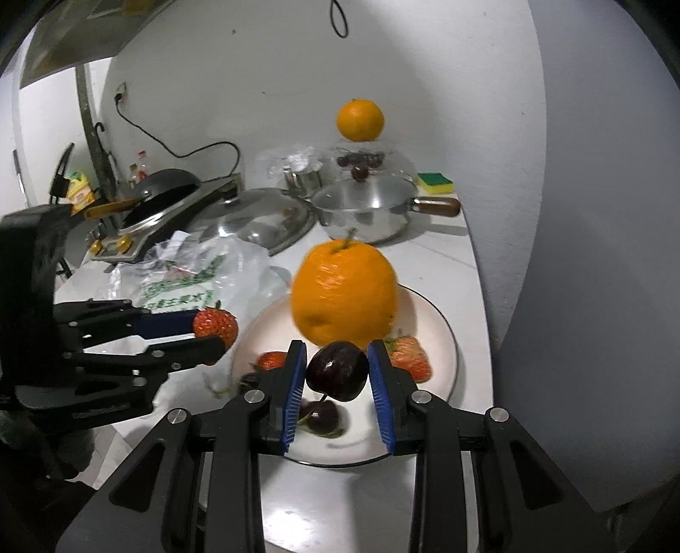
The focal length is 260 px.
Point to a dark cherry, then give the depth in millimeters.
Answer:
(338,370), 110 millimeters

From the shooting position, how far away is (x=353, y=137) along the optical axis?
45.5 centimetres

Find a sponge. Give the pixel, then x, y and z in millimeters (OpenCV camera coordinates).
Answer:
[434, 183], at (215, -207, 515)

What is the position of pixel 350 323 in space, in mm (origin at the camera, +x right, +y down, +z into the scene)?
(10, 32, 182)

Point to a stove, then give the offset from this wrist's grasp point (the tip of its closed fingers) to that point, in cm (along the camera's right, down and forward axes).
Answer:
(169, 212), offset (-38.3, -18.9, 37.1)

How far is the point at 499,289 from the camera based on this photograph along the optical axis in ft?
2.298

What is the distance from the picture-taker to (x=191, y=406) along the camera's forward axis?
0.672 ft

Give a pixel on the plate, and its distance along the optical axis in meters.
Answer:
[441, 336], 0.197 meters

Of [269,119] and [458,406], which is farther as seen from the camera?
[269,119]

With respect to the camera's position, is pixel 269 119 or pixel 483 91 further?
pixel 269 119

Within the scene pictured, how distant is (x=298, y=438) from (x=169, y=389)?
0.530 feet

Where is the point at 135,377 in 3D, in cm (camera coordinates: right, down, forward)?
(-10.1, 5.0, 9.6)

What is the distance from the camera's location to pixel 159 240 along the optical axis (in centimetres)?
46.5

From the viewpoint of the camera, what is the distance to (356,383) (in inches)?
4.42

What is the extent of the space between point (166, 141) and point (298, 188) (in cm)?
63.8

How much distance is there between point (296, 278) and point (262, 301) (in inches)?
4.86

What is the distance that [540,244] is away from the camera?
1.181ft

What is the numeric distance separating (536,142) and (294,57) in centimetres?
63.5

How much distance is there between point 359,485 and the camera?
0.138 metres

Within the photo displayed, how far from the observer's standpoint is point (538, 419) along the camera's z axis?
287mm

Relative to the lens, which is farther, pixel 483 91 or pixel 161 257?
pixel 483 91
